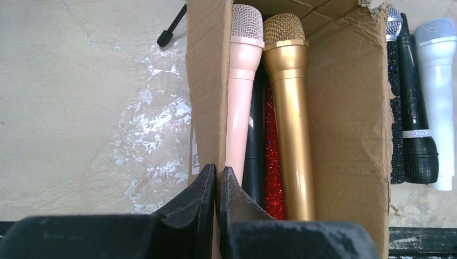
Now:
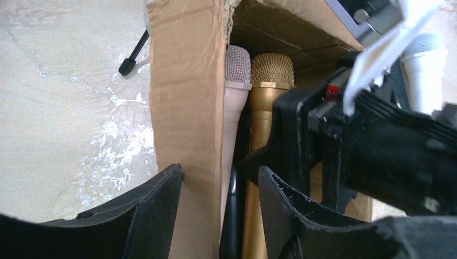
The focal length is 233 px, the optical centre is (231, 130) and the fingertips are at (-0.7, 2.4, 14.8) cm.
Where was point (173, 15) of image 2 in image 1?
out of view
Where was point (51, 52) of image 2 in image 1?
[98, 22]
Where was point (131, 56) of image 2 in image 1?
[169, 28]
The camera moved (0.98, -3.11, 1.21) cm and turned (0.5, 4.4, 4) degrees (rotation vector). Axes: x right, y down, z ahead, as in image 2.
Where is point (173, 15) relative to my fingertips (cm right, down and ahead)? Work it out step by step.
Same point in image 1: out of view, so can't triangulate
Estimated depth ≈ 14.6 cm
Right of the camera = (x − centre x) × depth / focal length = (173 − 231) × 14.6 / 233 = -3.6 cm
Down from the camera = (y − centre y) × depth / focal length = (15 − 130) × 14.6 / 233 = -7.2 cm
From the fingertips = (right, down, depth) − fingertips = (-3.6, -7.2, 14.6) − (-0.7, 2.4, 14.8) = (-2.9, -9.6, -0.2) cm
Between the fingers? no
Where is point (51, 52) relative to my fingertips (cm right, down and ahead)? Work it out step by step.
Same point in image 1: (98, 22)
Lens distortion: small
Corrected for the turn = (98, 22) rotated by (-0.5, -4.4, -4) degrees = (66, 30)
Shift in y = 30 − 52 = -22 px
Pixels from centre = 30 − 130 = -100 px
Depth = (focal length × move down − pixels from centre × move ahead) / shift = (233 × (-3.11) − (-100) × 1.21) / (-22) = (-724.63 − (-121)) / (-22) = -603.63 / (-22) = 27.4 cm
Right of the camera ≈ -21.4 cm
Down from the camera ≈ -9.3 cm
From the fingertips = (right, down, depth) − fingertips = (-21.4, -9.3, 27.4) − (-0.7, 2.4, 14.8) = (-20.7, -11.7, 12.6) cm
Between the fingers? no
